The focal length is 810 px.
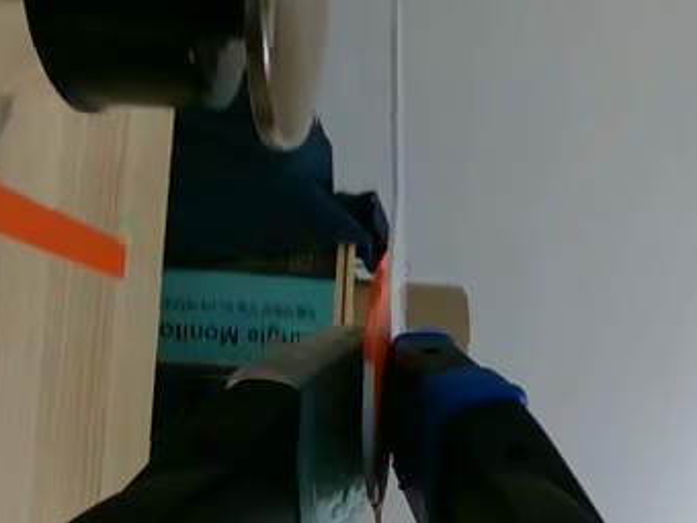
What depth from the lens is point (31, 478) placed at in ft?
1.210

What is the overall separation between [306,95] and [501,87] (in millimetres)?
870

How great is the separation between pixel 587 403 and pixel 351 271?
761 millimetres

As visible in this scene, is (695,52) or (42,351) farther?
(695,52)

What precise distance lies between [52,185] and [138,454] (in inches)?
7.09

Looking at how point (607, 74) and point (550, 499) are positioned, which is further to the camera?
point (607, 74)

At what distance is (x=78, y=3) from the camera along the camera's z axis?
130mm

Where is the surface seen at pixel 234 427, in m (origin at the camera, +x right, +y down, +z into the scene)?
(-0.013, 0.019, 0.093)

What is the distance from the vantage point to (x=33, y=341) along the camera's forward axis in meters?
0.371

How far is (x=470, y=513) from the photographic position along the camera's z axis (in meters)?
0.089

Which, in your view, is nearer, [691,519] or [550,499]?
[550,499]

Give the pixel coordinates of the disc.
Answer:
[396,119]

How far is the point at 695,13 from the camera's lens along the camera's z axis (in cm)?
89.5

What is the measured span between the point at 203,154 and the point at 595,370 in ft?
2.661

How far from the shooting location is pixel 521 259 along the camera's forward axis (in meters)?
1.102

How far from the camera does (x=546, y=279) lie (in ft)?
3.661

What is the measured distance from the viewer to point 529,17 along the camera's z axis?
3.052 feet

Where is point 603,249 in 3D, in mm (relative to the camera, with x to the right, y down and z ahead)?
(349, -18, 1073)
